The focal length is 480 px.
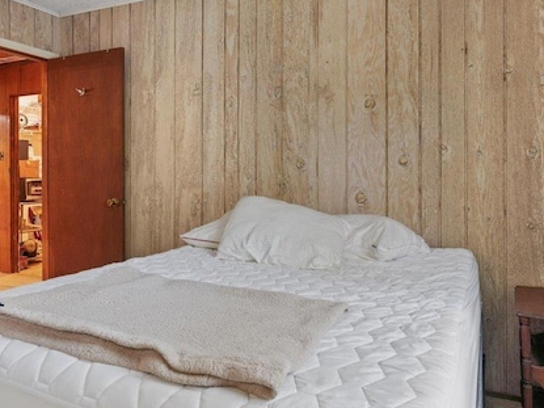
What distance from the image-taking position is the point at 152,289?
1673 millimetres

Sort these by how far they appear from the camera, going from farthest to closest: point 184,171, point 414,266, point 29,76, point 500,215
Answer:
point 29,76 → point 184,171 → point 500,215 → point 414,266

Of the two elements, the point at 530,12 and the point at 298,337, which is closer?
the point at 298,337

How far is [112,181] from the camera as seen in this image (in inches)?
134

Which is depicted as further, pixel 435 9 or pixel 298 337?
pixel 435 9

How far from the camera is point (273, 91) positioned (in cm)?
298

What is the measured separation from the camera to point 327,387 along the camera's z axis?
980 millimetres

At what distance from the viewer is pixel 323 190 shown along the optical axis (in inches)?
114

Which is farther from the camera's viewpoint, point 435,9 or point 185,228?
point 185,228

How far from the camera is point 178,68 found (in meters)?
3.24

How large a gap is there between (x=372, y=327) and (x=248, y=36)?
7.33ft

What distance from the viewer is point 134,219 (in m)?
3.44

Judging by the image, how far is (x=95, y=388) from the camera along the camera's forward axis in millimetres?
1034

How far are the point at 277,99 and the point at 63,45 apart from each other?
6.40ft

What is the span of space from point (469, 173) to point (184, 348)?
6.60ft

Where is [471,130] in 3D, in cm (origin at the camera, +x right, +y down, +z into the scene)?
(103, -39, 259)

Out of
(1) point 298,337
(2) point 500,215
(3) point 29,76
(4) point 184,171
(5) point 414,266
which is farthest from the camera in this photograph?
(3) point 29,76

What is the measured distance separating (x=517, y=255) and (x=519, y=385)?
0.65 meters

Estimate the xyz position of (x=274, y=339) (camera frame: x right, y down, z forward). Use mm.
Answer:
(3, 324, 1169)

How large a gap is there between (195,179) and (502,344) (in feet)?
6.59

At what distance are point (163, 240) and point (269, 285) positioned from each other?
63.6 inches

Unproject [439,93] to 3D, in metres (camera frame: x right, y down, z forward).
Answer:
(0.89, -0.59, 2.64)

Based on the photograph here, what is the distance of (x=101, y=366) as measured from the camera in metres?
1.08
